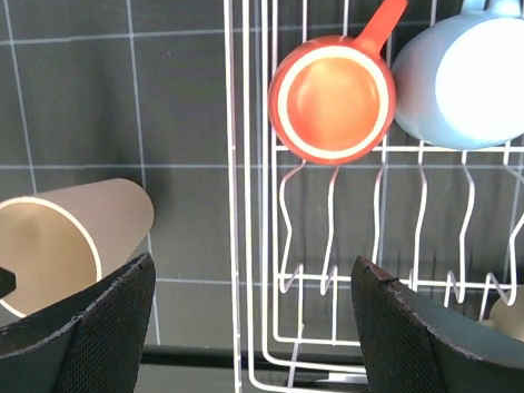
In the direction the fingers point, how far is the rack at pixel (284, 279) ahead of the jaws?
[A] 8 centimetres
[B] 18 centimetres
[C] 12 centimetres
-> C
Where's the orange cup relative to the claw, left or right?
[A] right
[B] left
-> A
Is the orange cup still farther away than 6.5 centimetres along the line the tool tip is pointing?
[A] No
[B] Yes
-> B
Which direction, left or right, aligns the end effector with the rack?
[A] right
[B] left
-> A
